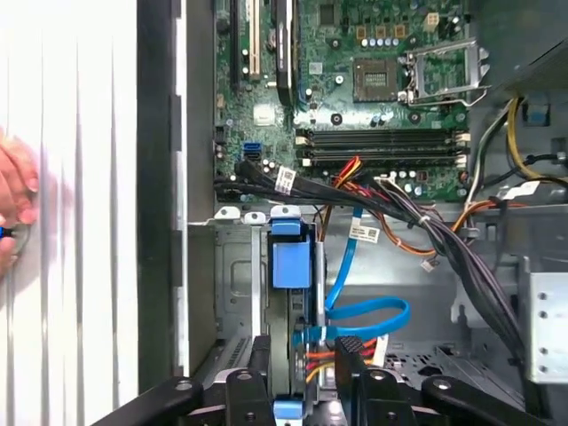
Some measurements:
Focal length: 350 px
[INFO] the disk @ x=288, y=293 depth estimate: 8.2 in.
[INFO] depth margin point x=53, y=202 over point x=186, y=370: 7.2 in.
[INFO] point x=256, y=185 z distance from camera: 11.4 in.
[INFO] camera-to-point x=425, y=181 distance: 13.1 in.
